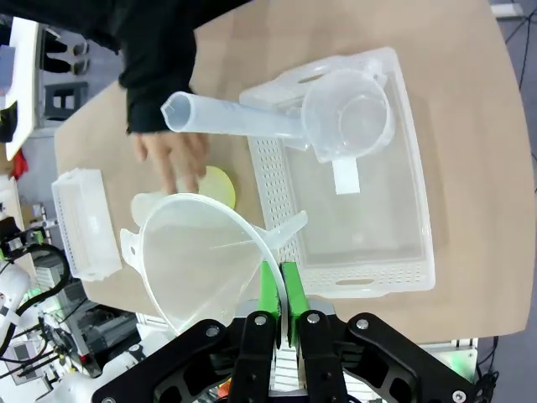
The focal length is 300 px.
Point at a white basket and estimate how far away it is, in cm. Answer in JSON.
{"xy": [364, 245], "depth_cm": 42.8}
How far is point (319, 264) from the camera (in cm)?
46.8
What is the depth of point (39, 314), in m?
1.392
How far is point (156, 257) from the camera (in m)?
0.171
